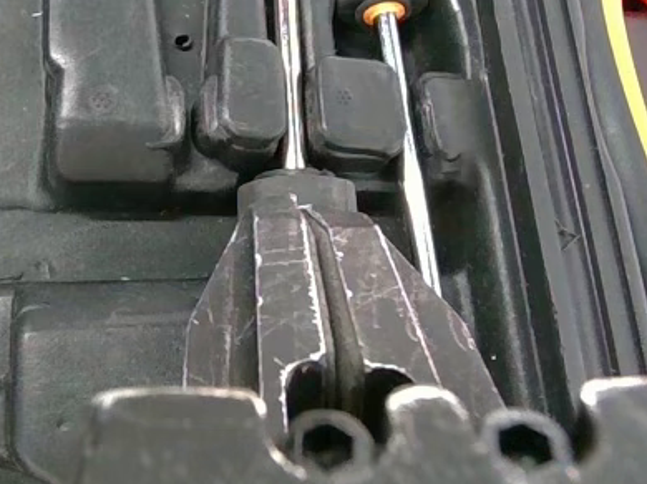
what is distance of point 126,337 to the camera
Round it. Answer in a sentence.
In camera coordinates, point 126,337 has a depth of 10 cm.
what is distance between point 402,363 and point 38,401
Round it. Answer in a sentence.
Point 38,401 lies at a distance from point 402,363 of about 6 cm.
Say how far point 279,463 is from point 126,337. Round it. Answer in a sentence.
The Euclidean distance from point 279,463 to point 126,337 measures 6 cm.
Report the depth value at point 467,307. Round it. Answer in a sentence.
From the viewpoint of this photo, point 467,307 is 13 cm away.
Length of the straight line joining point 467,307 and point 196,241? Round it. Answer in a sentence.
Point 196,241 lies at a distance from point 467,307 of about 5 cm.
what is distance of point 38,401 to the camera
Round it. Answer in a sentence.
The z-distance from the camera to point 38,401 is 10 cm.
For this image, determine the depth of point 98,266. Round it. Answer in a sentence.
Looking through the camera, point 98,266 is about 12 cm away.
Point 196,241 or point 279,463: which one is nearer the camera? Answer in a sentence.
In the comparison between point 196,241 and point 279,463, the closer to the camera is point 279,463.
